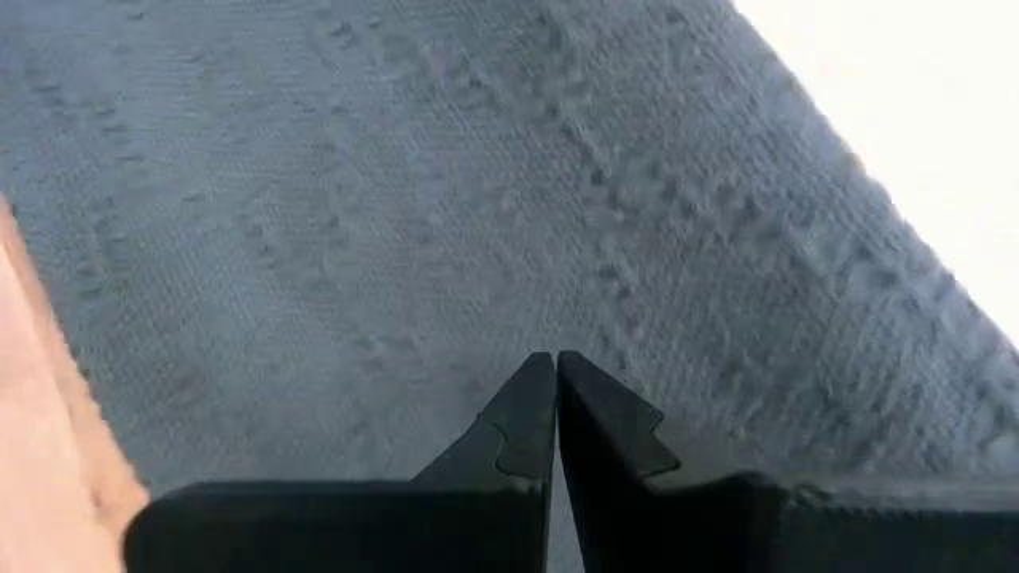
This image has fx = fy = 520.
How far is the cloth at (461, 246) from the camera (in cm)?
14.9
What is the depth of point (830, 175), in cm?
11.6
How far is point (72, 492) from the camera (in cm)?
16.3
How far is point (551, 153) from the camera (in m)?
0.132
